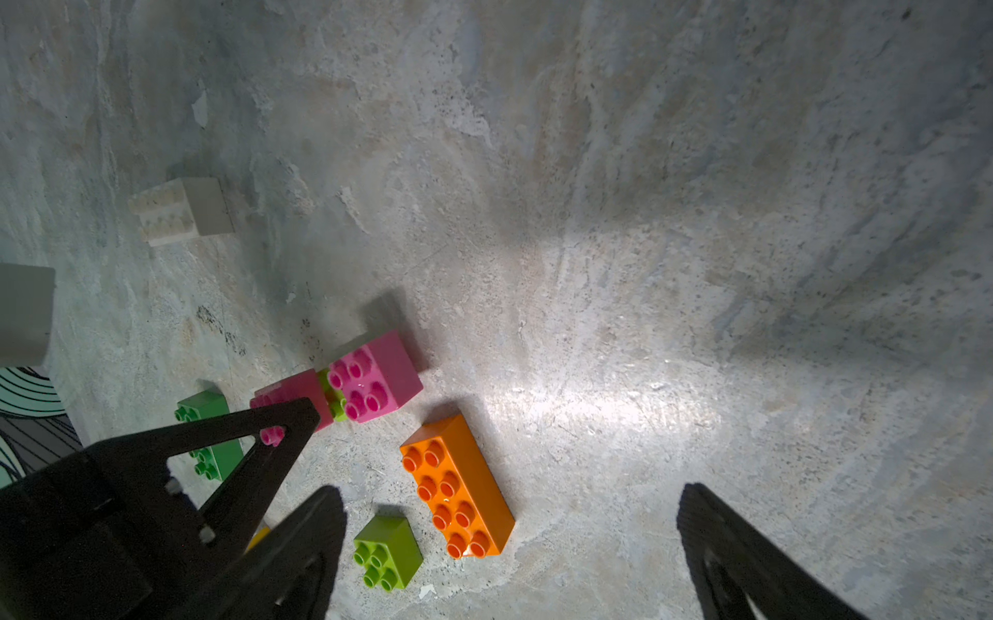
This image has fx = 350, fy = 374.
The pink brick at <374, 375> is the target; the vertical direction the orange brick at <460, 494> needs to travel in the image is up.
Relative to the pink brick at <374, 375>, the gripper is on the right.
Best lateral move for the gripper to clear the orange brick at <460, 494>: right.
